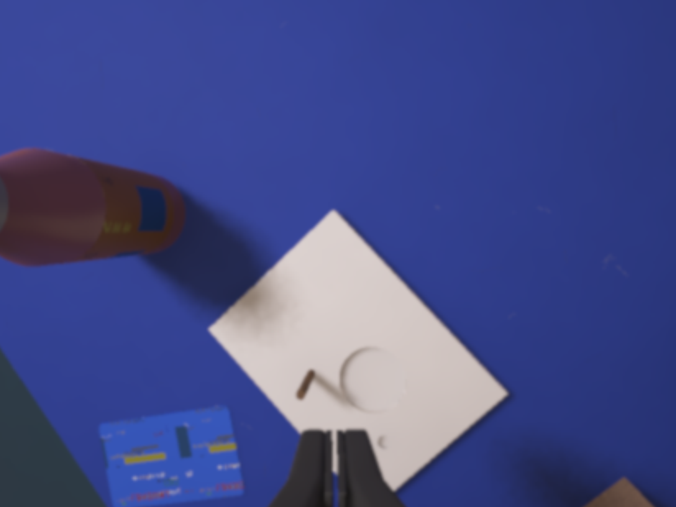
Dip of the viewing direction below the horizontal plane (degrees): 83
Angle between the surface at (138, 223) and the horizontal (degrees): 90
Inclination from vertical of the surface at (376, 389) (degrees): 90
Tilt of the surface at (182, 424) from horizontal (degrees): 0
